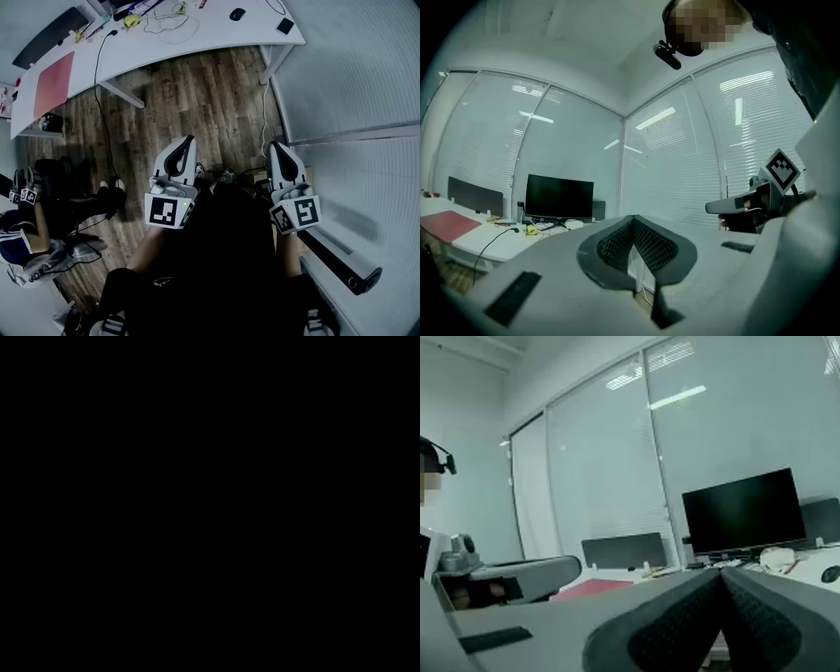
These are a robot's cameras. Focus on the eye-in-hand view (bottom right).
For this image, determine the depth of the monitor seen at (742, 512). Report lengths in cm.
=> 98
Need the farther of the point at (559, 349) and the point at (632, 363) from the camera.
=> point at (559, 349)
What depth does the camera see the point at (654, 558) at in cm?
=> 154
Pick the nearer of the point at (631, 459) and the point at (790, 389).
=> point at (790, 389)
The point at (824, 495) is it farther from camera than the point at (582, 529)? Return a boolean.
=> false
